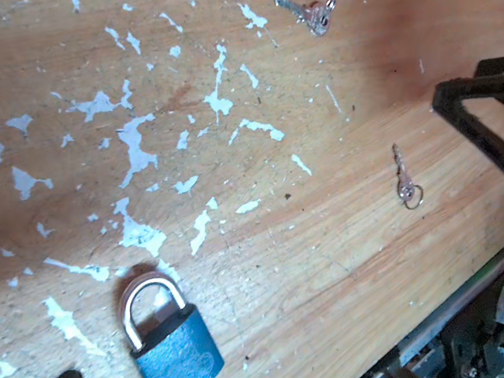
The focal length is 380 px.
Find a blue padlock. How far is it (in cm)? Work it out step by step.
Pixel: (177, 357)
Opposite edges: (133, 358), (203, 321)
Span in the image = √((203 - 133)² + (358 - 321)²) = 79 px
Physical span ≈ 3.6 cm
Distance = focal length × physical span / span in the image = 380 × 3.6 / 79 = 17.3 cm
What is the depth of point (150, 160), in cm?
19.2
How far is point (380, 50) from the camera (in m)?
0.28
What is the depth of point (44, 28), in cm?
16.9
